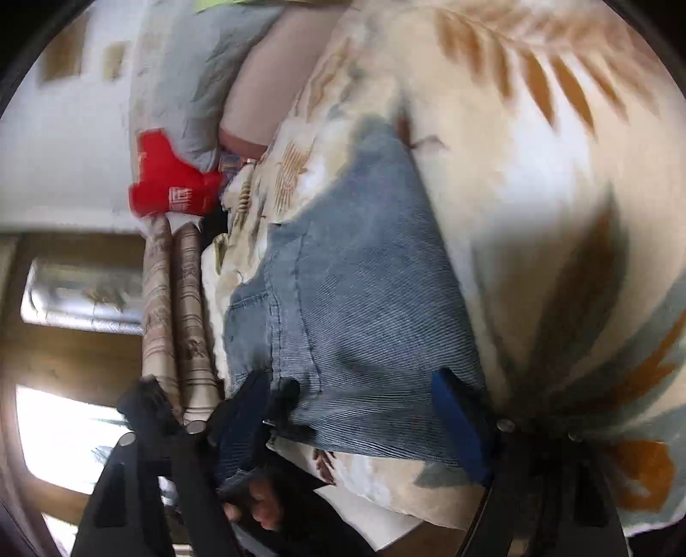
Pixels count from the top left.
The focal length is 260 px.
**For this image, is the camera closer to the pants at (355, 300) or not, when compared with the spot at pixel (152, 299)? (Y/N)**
Y

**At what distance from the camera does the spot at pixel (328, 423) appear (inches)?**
5.7 inches or so.

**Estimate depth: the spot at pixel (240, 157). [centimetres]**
Depth: 69.7 centimetres.

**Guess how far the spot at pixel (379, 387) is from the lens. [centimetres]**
The depth is 13.0 centimetres.

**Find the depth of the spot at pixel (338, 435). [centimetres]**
Depth: 13.7 centimetres.

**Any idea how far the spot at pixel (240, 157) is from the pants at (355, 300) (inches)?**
I'd say 31.0 inches.

